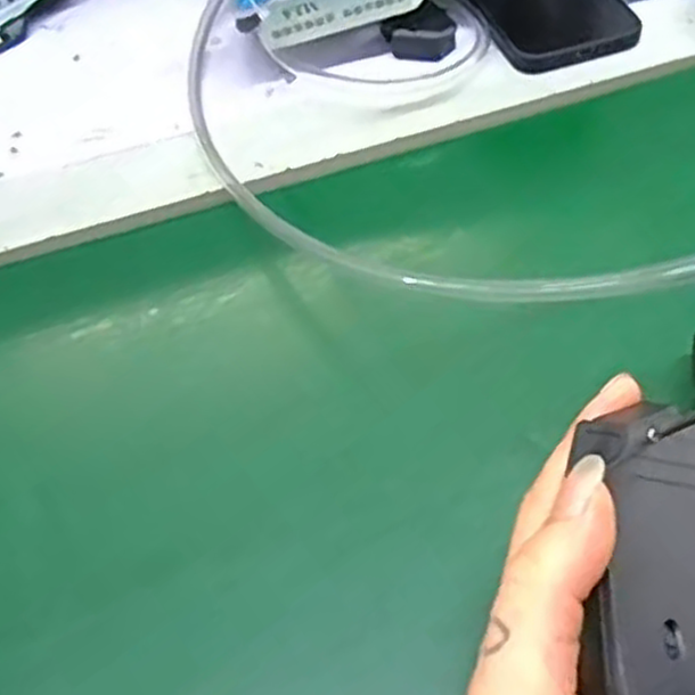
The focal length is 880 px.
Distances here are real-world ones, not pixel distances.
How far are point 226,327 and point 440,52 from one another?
0.204 metres

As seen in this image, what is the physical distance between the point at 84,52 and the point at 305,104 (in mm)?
144

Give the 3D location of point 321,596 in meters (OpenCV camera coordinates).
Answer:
(-0.009, 0.090, 0.326)

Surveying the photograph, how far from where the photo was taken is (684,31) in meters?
0.485

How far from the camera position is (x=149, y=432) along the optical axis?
38.2cm

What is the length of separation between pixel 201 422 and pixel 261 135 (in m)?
0.164

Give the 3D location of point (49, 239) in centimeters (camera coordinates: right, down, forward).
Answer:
(-14.3, -5.3, 43.5)

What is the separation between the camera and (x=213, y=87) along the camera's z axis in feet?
1.600

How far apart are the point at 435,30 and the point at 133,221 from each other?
0.648 ft

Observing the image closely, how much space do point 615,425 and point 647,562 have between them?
0.039m

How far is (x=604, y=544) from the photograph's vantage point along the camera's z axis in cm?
20.1

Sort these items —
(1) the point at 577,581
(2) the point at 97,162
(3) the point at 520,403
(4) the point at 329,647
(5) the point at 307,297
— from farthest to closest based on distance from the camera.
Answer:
(2) the point at 97,162
(5) the point at 307,297
(3) the point at 520,403
(4) the point at 329,647
(1) the point at 577,581

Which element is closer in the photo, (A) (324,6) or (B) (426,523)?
(B) (426,523)

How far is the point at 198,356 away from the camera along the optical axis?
404 millimetres

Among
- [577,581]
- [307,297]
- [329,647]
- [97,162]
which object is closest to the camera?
[577,581]

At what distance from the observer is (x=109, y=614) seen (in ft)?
1.099

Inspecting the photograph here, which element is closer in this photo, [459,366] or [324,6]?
[459,366]

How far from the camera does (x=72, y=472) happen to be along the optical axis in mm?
373

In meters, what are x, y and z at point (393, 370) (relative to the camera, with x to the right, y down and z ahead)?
(0.021, 0.010, 0.384)

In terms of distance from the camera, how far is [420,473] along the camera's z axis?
35.4 cm

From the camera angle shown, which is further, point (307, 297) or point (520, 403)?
point (307, 297)

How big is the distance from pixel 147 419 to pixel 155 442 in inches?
0.49

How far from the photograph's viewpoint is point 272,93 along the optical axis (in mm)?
483
